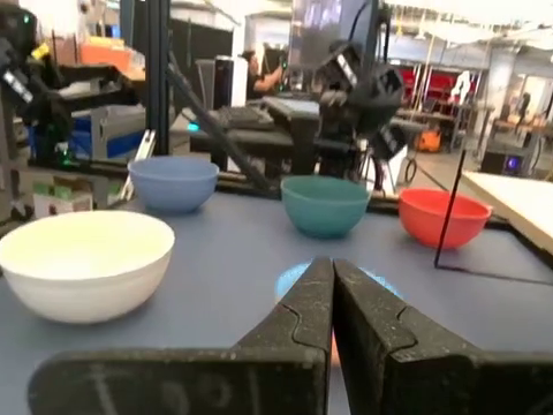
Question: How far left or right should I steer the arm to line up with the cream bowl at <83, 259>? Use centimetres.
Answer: left: 25.6 centimetres

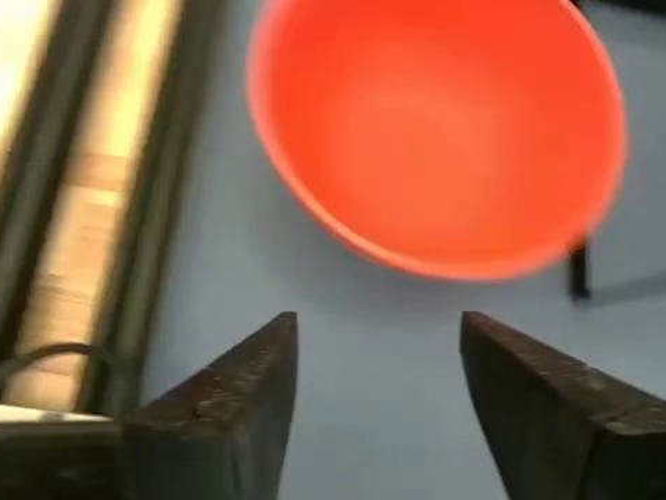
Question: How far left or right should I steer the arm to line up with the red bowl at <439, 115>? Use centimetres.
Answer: right: 4.0 centimetres

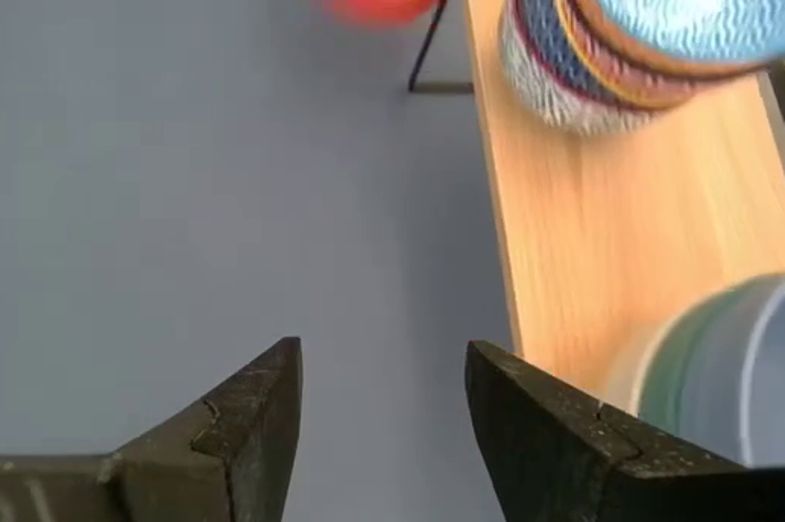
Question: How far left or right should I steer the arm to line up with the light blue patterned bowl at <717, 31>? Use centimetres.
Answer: right: 15.0 centimetres

